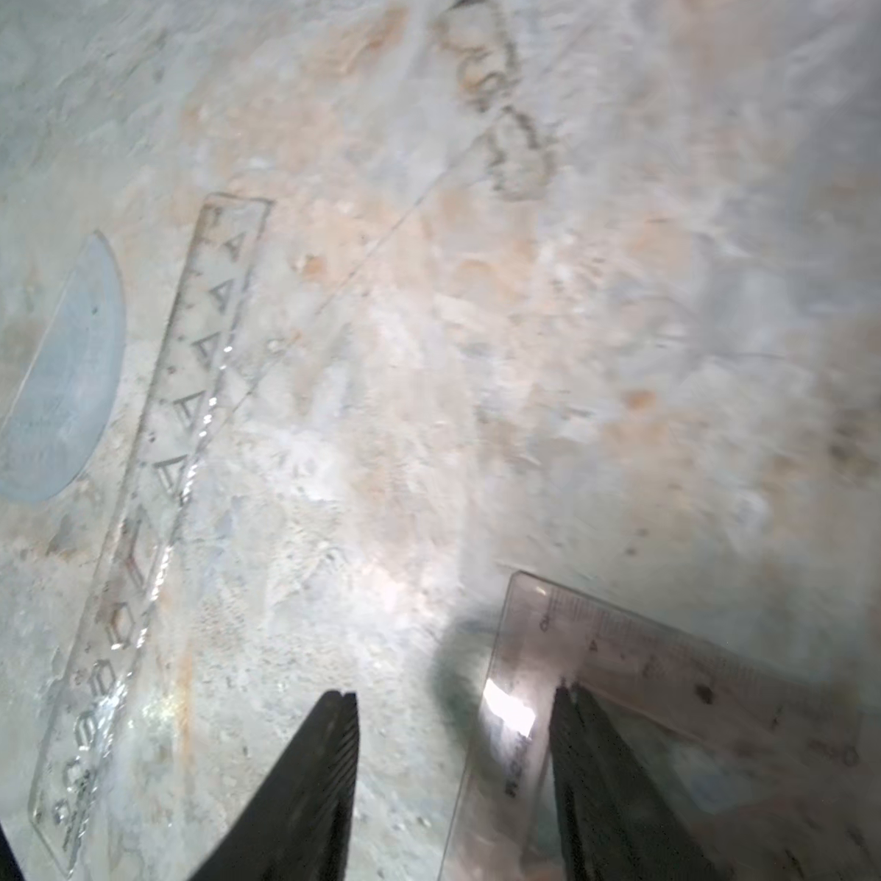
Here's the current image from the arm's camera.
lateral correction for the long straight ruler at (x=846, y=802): right
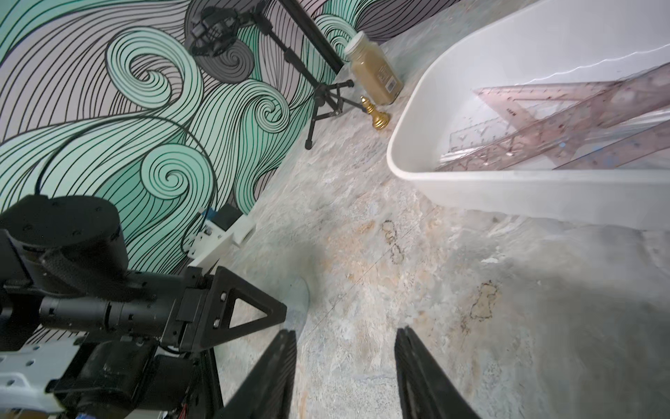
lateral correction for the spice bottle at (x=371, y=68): right
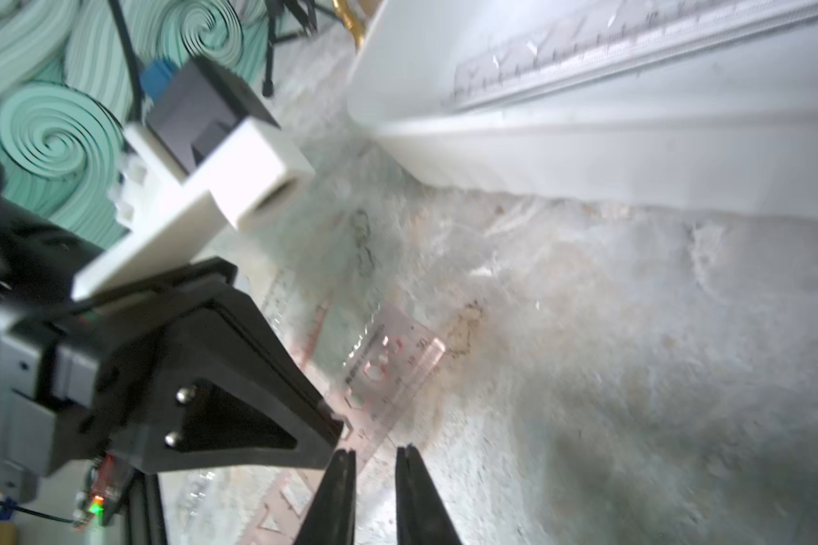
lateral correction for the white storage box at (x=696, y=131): right
